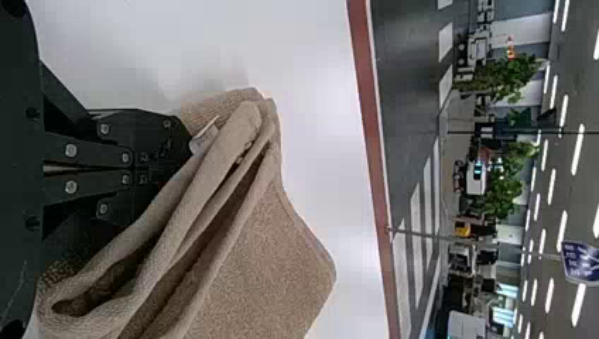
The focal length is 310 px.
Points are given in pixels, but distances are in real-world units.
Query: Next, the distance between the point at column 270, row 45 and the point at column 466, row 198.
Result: roughly 8060 mm
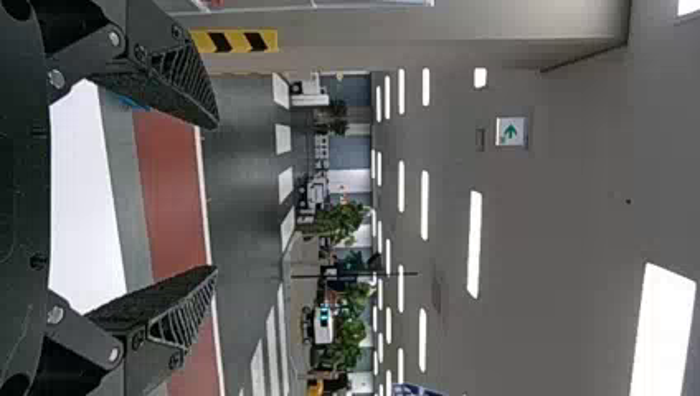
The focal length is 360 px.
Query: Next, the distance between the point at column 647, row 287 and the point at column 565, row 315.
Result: roughly 846 mm
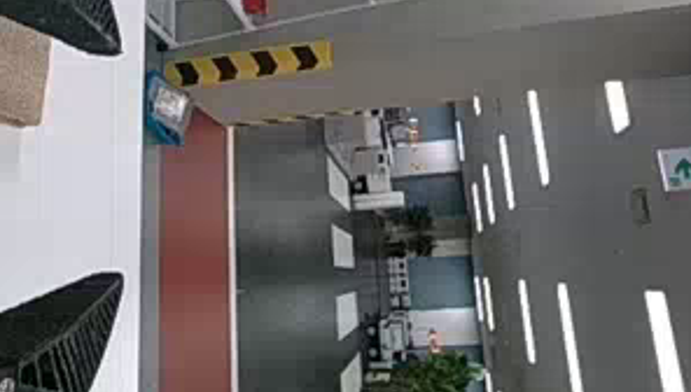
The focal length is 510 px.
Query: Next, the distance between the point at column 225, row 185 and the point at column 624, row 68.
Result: roughly 2398 mm
